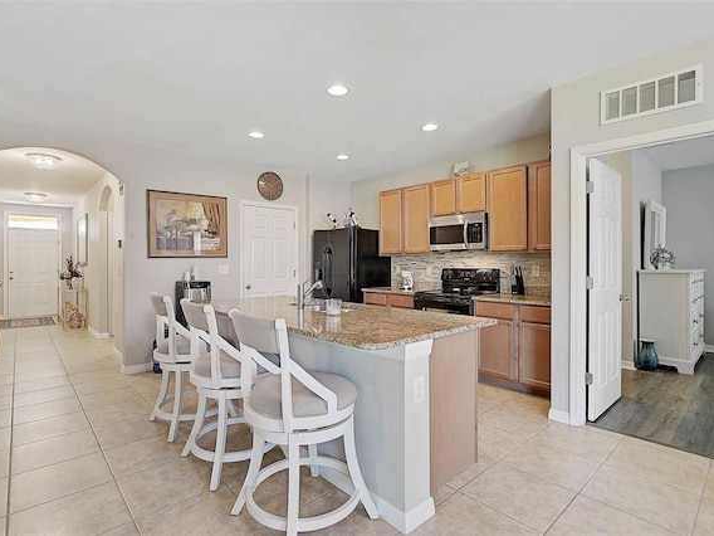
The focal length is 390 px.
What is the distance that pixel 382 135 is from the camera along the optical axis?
3995 millimetres

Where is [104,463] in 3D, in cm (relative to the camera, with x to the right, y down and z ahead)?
(-153, 118, 233)

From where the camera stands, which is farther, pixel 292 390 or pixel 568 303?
pixel 568 303

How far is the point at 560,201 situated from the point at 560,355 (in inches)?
45.9

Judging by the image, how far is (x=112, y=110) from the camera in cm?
326

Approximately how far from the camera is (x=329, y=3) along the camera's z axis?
1.94m

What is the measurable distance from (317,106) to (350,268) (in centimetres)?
250

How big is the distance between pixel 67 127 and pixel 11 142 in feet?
1.52

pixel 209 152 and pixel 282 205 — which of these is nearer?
pixel 209 152

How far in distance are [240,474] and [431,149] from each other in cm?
375

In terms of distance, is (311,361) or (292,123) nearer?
(311,361)

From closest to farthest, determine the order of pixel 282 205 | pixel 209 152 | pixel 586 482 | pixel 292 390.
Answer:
pixel 292 390 → pixel 586 482 → pixel 209 152 → pixel 282 205

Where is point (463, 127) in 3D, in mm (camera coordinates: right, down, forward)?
(1034, -1364, 3763)

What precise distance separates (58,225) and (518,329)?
32.9ft

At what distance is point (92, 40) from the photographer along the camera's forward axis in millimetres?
2249

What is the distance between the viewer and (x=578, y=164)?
9.20ft

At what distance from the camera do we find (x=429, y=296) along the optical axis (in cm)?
430

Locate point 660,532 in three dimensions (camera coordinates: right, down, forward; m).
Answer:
(1.35, 1.18, 1.72)

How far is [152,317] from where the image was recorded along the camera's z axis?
4.38 meters

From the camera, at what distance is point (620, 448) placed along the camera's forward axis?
8.23 ft

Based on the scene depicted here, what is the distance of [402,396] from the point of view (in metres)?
1.72

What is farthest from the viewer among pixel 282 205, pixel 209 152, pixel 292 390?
pixel 282 205

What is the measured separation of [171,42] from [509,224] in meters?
3.31
